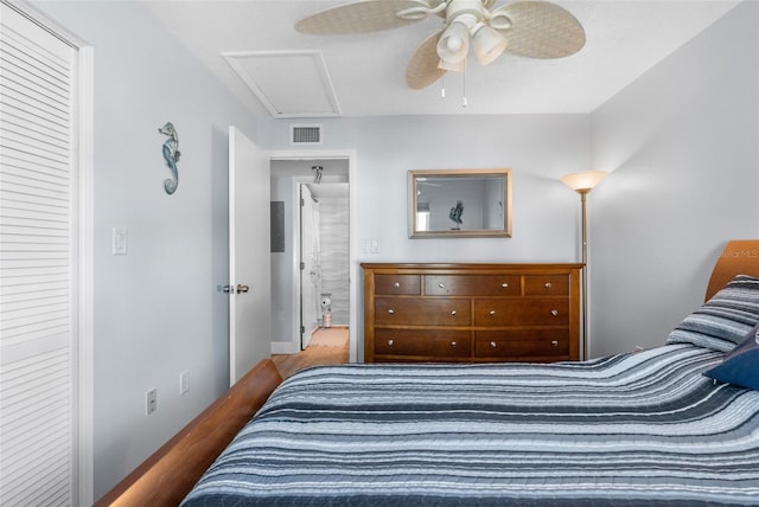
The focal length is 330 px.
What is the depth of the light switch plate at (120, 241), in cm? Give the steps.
Opposite edges: (119, 228), (119, 255)
Real size ≈ 12.1 cm
Size in the image = 255 - 228 = 27 px
Distance from the camera = focal length · real size / size in the image = 330 · 12.1 / 27 = 147.9 cm
